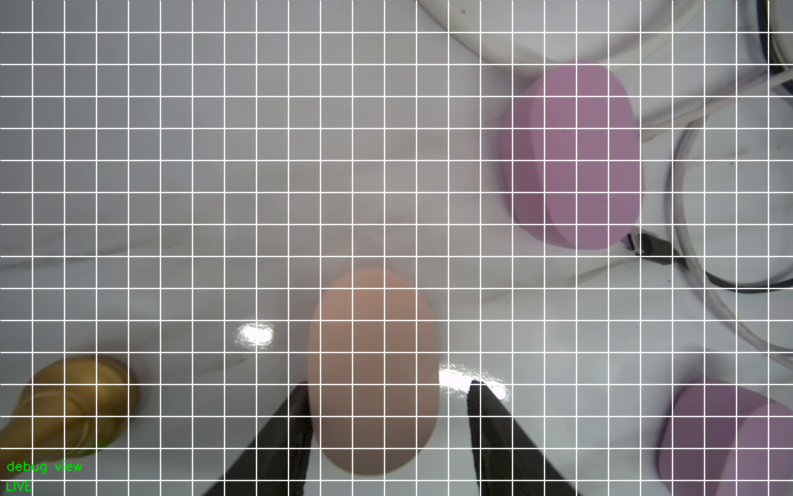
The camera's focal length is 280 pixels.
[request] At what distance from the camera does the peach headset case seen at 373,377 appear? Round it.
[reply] 8 centimetres.
